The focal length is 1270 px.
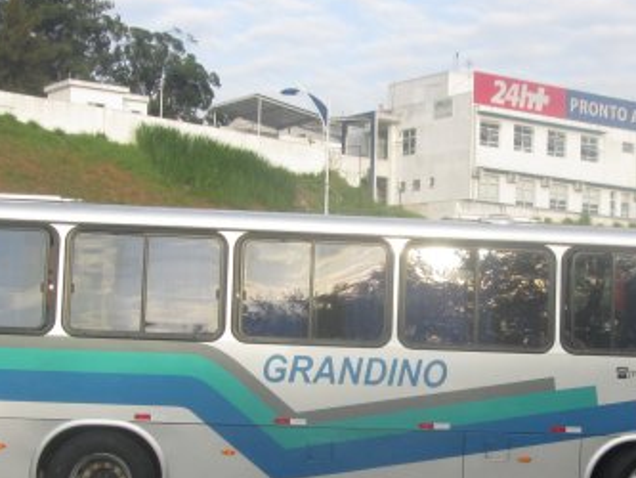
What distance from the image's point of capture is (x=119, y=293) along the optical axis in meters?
11.9

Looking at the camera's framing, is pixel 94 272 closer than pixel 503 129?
Yes

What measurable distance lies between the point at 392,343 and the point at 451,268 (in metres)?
0.93

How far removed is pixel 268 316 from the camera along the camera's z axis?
39.2ft

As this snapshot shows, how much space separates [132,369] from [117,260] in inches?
41.7

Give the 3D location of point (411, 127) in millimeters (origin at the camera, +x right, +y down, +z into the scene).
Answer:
(5868, -6994, 80509)

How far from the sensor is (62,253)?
11905 millimetres

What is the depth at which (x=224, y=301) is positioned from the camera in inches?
470

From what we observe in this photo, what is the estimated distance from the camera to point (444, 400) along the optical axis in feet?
38.9

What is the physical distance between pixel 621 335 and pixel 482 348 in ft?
4.54

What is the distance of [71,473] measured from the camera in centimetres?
1152

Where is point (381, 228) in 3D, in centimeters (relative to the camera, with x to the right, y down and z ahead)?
(60, -10, 1219)

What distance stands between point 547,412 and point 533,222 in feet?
6.39

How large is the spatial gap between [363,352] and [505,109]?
66740mm

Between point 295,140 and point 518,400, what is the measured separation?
195ft

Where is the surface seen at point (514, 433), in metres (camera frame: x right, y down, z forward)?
(1.85, 1.82, 11.89)

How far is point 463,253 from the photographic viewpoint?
40.3ft

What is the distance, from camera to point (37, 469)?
1149 cm

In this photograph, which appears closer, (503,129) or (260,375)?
(260,375)

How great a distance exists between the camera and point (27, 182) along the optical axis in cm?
5316

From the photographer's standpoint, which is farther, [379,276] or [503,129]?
[503,129]
